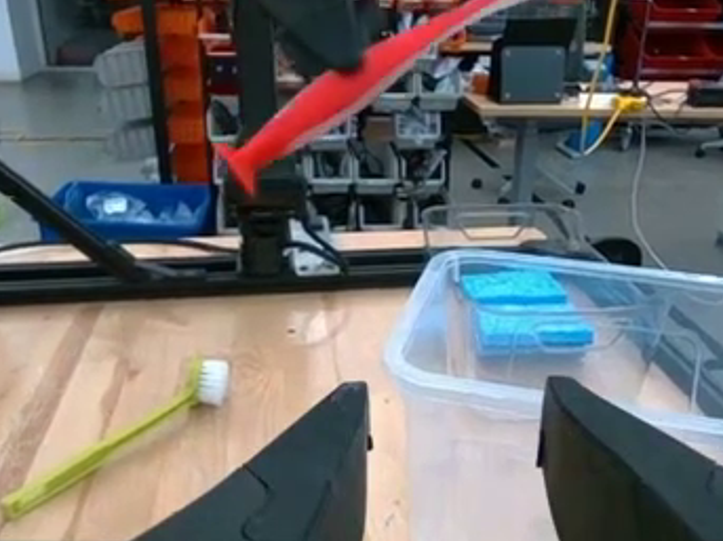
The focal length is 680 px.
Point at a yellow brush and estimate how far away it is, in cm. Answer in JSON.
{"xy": [203, 390], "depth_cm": 56.7}
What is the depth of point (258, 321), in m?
0.709
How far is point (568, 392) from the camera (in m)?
0.100
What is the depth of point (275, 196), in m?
0.734
